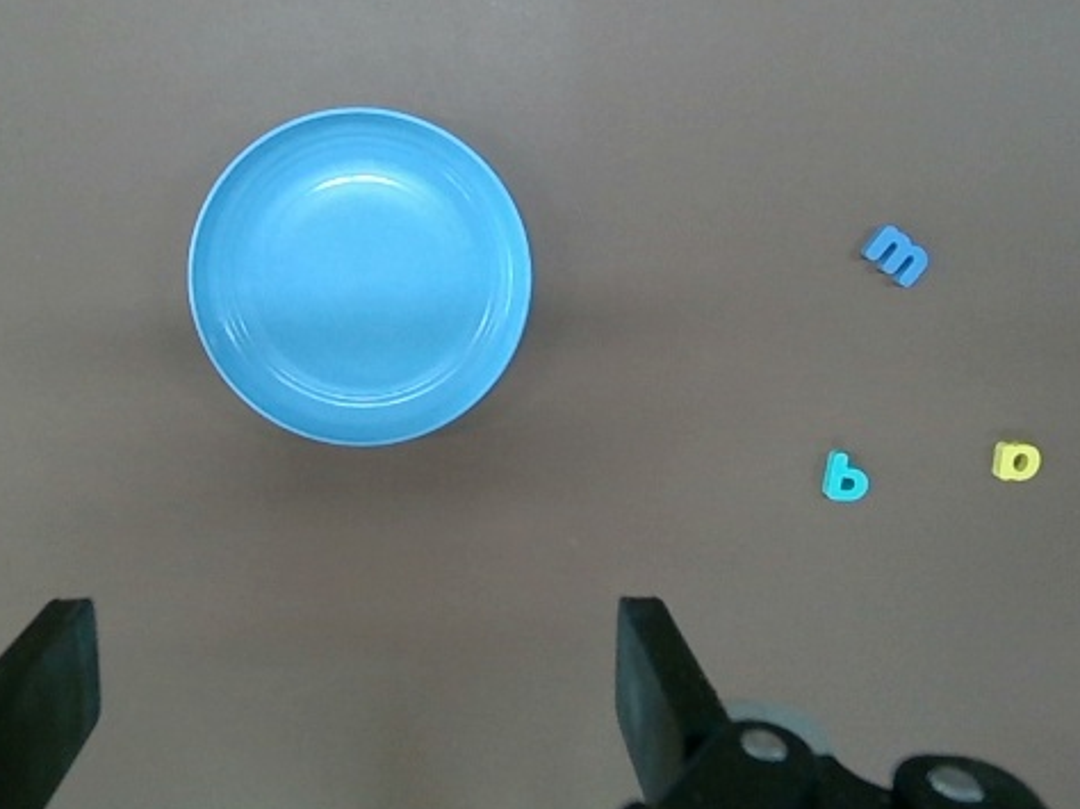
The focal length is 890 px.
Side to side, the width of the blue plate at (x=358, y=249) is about 19.5 cm.
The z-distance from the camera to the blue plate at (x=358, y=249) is 52.6 cm.
